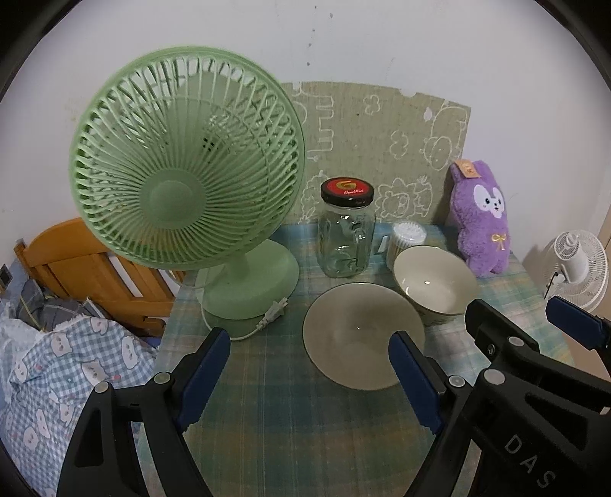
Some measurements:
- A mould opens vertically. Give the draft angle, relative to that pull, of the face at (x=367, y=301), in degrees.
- ~41°.
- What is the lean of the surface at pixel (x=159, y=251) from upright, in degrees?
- ~12°.
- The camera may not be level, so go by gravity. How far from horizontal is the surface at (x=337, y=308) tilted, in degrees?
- ~50°.
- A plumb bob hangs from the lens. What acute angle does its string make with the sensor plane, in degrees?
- ~39°.
